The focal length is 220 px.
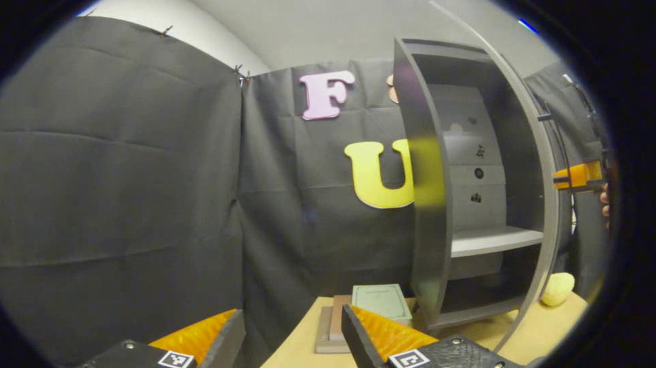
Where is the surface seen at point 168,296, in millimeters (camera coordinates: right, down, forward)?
(-484, 393, 447)

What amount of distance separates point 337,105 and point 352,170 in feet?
1.189

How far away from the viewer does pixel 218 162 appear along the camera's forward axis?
81.6 cm

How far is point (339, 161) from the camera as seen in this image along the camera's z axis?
89.7cm

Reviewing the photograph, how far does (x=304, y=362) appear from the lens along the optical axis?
1.158ft

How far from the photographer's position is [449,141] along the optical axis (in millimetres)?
643

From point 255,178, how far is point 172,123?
457mm

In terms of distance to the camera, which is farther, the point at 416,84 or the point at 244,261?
the point at 244,261

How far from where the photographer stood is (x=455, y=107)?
2.134ft

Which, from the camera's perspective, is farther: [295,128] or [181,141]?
[295,128]

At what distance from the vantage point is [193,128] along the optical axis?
2.251 ft

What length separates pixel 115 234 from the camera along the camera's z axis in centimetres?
34.4

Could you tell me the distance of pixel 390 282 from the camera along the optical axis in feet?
2.531

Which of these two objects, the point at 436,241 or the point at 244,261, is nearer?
the point at 436,241

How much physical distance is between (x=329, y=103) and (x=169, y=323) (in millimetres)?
1198

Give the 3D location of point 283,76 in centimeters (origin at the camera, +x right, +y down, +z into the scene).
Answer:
(-21.4, -68.1, 104.0)

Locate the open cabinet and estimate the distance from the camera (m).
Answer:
[470, 187], 0.607 m

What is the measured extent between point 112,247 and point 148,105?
1.666ft
